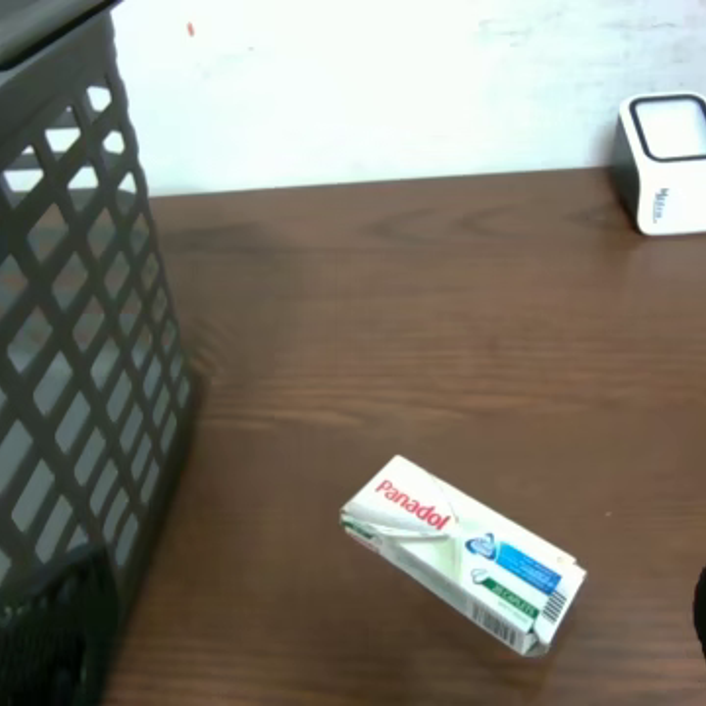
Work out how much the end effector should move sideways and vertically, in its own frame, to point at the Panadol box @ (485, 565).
4.0 centimeters right, 17.0 centimeters down
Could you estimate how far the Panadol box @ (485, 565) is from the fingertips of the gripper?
about 24.8 centimeters
